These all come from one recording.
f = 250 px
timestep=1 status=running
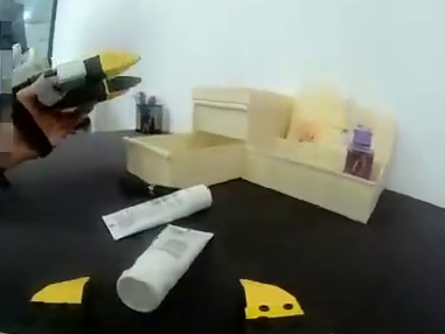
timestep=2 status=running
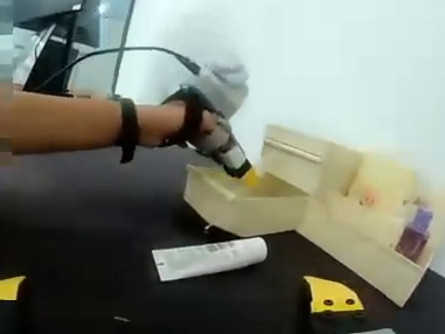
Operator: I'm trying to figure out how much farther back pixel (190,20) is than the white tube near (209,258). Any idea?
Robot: approximately 36.5 inches
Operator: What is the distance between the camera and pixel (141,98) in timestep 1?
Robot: approximately 30.6 inches
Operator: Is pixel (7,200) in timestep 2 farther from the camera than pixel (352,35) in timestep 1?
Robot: no
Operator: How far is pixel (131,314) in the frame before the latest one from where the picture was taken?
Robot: approximately 4.8 inches
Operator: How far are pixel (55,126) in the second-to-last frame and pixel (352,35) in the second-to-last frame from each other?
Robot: approximately 22.5 inches
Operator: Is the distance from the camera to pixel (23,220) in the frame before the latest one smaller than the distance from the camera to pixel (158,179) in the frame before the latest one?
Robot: yes
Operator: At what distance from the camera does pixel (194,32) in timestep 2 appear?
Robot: approximately 43.4 inches
